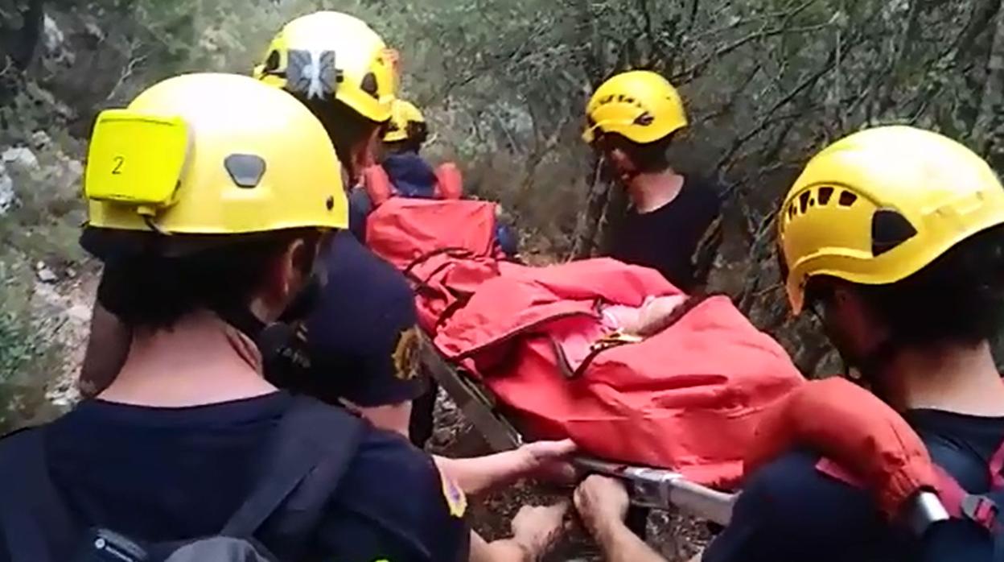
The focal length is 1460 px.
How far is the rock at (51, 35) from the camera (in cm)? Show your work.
Edge pixels: (48, 14), (48, 52)
Actual span ≈ 32.5 cm
Span in the image = 52 - 14 = 38 px
Depth = focal length * actual span / span in the image = 1460 * 32.5 / 38 = 1248.7 cm
